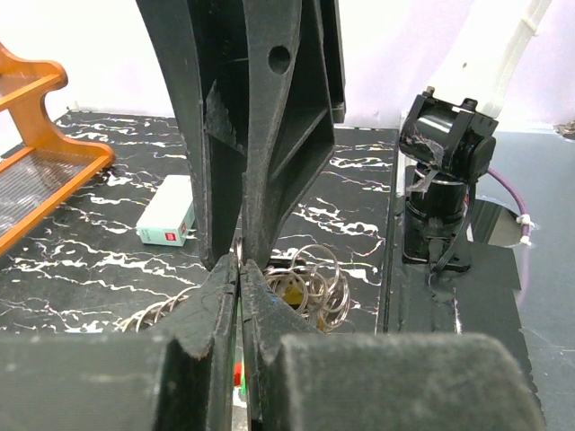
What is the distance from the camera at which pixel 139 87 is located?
800mm

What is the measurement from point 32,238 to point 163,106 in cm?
41.8

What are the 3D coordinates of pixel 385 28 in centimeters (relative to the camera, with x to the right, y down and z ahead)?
(15.8, -30.4, 65.1)

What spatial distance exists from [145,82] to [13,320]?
565 millimetres

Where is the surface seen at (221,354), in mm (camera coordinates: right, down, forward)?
(-12, 26, 71)

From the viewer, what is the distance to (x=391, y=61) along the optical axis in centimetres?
68.1

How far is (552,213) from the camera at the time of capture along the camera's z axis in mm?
516

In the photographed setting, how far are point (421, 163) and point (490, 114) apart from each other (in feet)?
0.278

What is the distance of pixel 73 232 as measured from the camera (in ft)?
1.634

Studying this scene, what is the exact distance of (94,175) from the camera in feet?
2.017

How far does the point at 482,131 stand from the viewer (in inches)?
16.36

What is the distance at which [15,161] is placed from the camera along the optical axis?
62.8 centimetres

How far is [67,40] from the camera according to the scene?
770 mm

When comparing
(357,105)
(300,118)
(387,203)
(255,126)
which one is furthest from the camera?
(357,105)

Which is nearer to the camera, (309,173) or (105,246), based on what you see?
(309,173)

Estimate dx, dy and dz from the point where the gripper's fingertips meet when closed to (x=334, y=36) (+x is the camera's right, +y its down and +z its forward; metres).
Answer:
(0.039, -0.096, 0.021)

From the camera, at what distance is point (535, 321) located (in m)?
0.388

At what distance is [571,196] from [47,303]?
660 millimetres

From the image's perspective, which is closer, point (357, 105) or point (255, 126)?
point (255, 126)

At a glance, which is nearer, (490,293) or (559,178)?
(490,293)

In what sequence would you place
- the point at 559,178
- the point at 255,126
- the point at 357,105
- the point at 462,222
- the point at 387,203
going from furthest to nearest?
the point at 357,105, the point at 559,178, the point at 387,203, the point at 462,222, the point at 255,126

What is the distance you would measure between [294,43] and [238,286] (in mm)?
84

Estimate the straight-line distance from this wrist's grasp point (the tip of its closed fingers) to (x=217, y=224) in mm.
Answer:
19

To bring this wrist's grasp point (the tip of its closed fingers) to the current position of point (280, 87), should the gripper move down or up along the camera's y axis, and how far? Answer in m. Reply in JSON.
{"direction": "up", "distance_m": 0.063}

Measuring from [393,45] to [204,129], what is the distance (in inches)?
24.09

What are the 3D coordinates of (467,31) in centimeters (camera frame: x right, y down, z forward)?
(17.6, -18.1, 40.3)

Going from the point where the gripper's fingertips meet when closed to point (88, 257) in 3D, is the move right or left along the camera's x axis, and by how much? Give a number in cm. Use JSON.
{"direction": "left", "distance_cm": 22.9}
